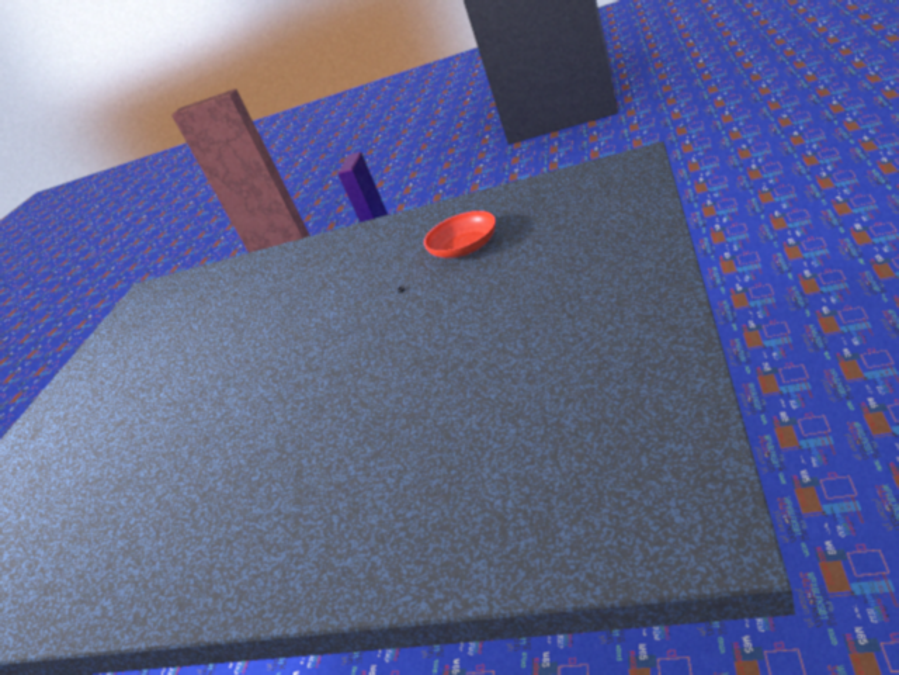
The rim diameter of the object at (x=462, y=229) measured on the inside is 4 inches.
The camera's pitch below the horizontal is 32 deg.
